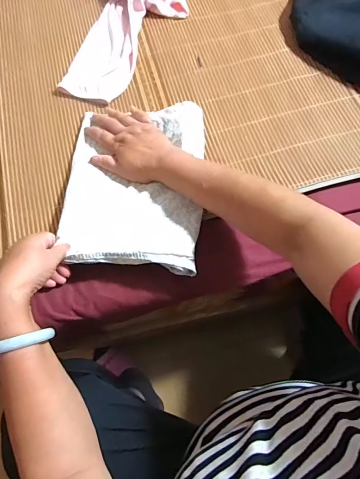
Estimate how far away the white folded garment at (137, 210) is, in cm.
51.1
